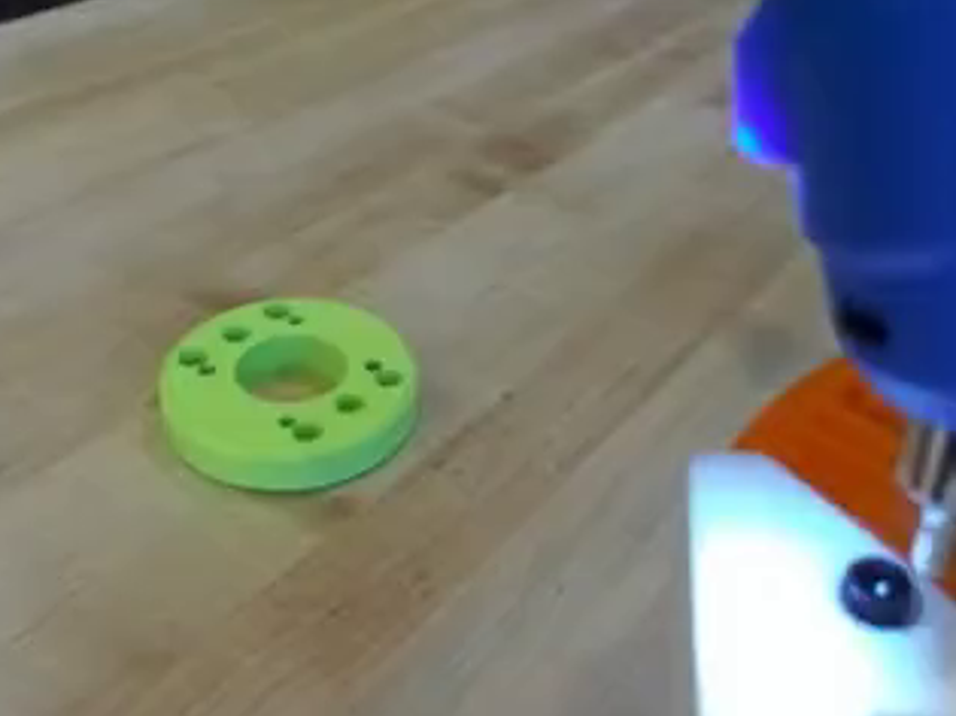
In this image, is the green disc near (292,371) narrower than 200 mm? Yes.
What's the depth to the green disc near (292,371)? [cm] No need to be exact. 40
